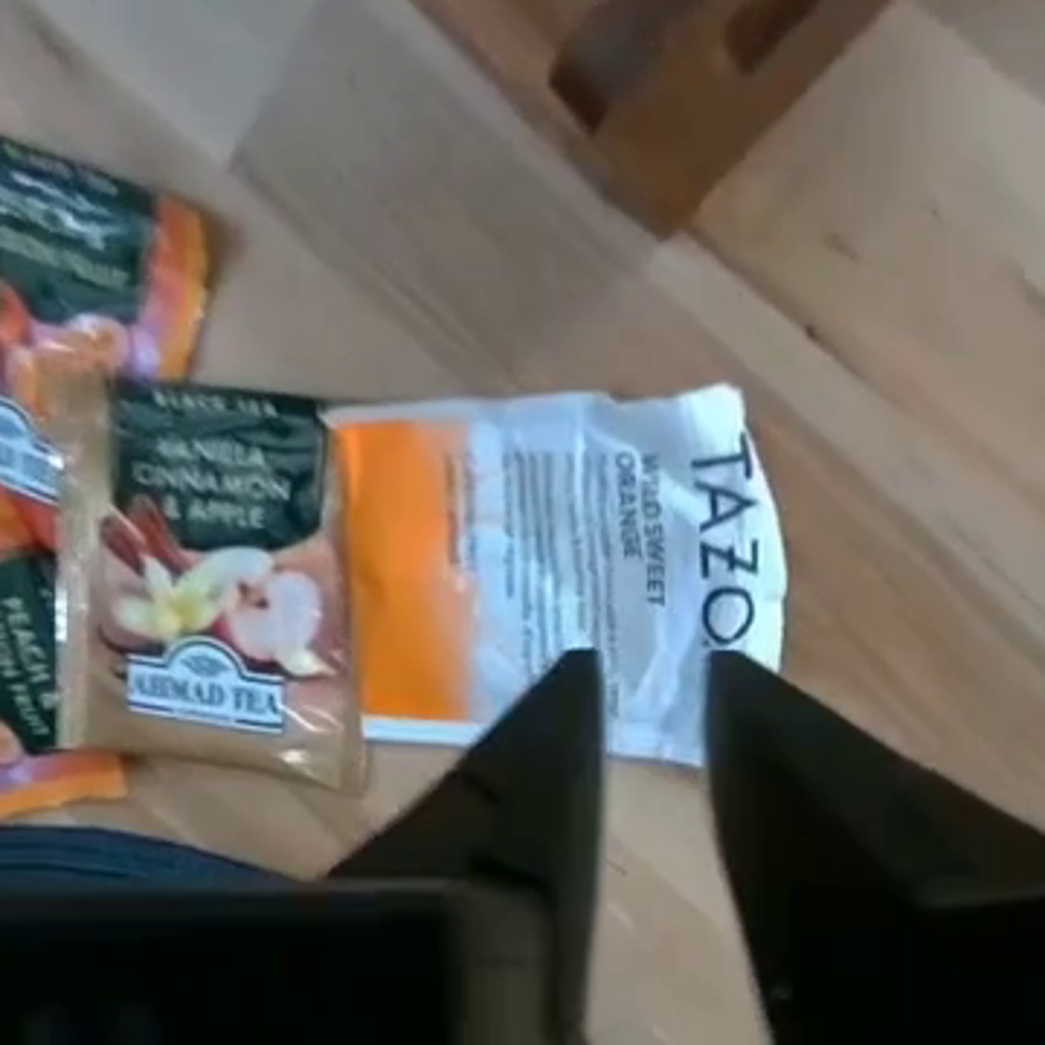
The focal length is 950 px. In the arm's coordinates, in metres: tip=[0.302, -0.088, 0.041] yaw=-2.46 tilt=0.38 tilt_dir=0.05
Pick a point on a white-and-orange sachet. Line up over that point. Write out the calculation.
White-and-orange sachet: pixel (552, 576)
Spot straight below the gripper: (720, 609)
Offset right in the image: about -0.028 m
Offset up in the image: about 0.003 m
Image right, in the arm's axes = (cos(yaw), sin(yaw)) = (cos(-2.46), sin(-2.46)) = (-0.777, -0.630)
Image up, in the arm's axes = (-sin(yaw), cos(yaw)) = (0.630, -0.777)
Move = offset right * image right + offset up * image up = -0.028 * (-0.777, -0.630) + 0.003 * (0.630, -0.777) = (0.024, 0.015) m
Target = tip + move = (0.302, -0.088) + (0.024, 0.015) = (0.326, -0.073) m
Distance to move = sqrt(0.024^2 + 0.015^2) = 0.028 m
Lined up already (within 0.02 m)? 0.028 >= 0.02, so no
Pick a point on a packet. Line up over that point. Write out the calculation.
Packet: pixel (204, 582)
Spot straight below the gripper: (720, 609)
Offset right in the image: about -0.095 m
Offset up in the image: about -0.001 m
Image right, in the arm's axes = (cos(yaw), sin(yaw)) = (cos(-2.46), sin(-2.46)) = (-0.777, -0.630)
Image up, in the arm's axes = (-sin(yaw), cos(yaw)) = (0.630, -0.777)
Move = offset right * image right + offset up * image up = -0.095 * (-0.777, -0.630) + (-0.001) * (0.630, -0.777) = (0.073, 0.061) m
Target = tip + move = (0.302, -0.088) + (0.073, 0.061) = (0.375, -0.027) m
Distance to move = sqrt(0.073^2 + 0.061^2) = 0.095 m
Lined up already (within 0.02 m)? 0.095 >= 0.02, so no
